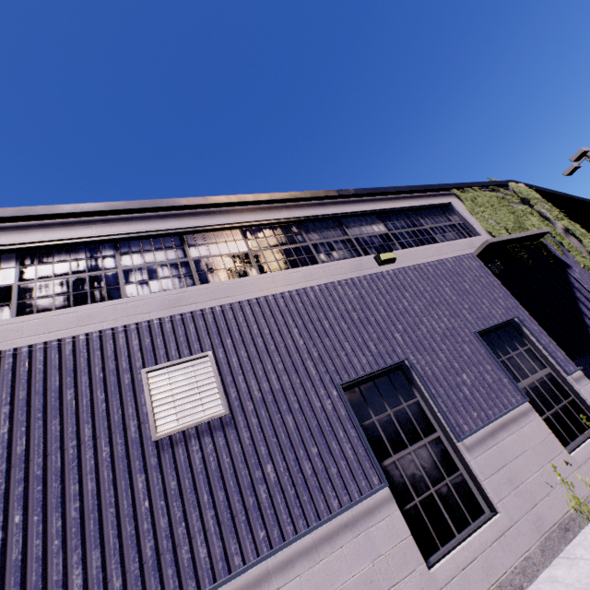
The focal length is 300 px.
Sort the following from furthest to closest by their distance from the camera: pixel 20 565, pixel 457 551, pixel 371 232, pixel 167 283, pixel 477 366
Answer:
pixel 371 232 → pixel 477 366 → pixel 167 283 → pixel 457 551 → pixel 20 565

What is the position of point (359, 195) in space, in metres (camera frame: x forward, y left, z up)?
(8.22, -1.79, 2.76)

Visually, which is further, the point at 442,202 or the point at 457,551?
the point at 442,202

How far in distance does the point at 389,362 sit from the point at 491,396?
2.05 metres

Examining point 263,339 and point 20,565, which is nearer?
point 20,565

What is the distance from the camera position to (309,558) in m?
3.51

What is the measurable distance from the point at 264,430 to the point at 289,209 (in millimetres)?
5017

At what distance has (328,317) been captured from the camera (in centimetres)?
561

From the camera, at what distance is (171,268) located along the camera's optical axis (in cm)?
556

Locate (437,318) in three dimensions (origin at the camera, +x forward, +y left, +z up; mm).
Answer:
(6293, -3038, -501)

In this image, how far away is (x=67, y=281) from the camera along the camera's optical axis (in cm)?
492

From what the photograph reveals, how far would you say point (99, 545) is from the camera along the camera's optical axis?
3.15 meters

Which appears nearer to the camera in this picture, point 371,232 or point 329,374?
point 329,374

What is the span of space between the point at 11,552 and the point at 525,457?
6981 mm

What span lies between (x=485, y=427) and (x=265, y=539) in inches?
158

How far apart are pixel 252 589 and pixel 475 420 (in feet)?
13.7

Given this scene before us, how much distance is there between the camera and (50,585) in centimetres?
291

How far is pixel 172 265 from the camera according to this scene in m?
5.61

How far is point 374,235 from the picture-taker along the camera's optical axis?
7.67 m

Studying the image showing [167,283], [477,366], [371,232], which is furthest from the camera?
[371,232]

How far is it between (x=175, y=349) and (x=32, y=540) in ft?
7.96

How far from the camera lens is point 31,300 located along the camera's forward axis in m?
4.61

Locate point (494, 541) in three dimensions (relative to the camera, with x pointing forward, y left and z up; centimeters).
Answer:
(409, -277, -342)
